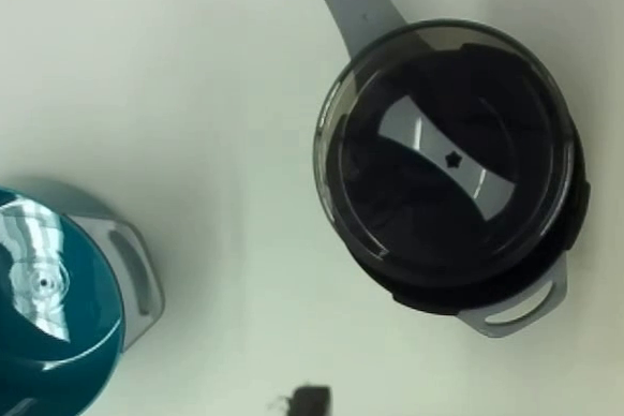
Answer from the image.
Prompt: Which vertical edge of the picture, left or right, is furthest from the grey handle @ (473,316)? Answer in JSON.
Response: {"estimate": "left"}

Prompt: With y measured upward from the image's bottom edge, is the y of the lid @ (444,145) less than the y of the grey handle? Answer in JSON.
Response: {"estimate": "no"}

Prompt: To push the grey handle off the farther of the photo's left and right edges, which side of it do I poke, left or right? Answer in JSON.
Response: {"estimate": "right"}

